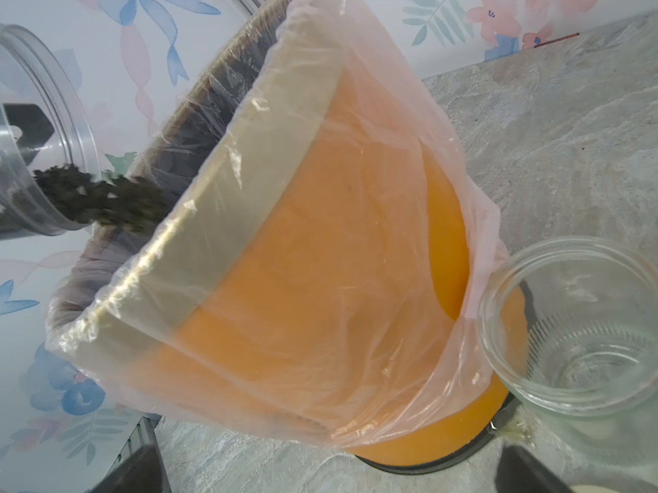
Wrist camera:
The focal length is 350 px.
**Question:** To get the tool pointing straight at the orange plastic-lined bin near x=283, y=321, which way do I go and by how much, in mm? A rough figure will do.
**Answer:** 23 millimeters left and 3 millimeters up

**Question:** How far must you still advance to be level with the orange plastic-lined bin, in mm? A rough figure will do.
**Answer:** 59 millimeters

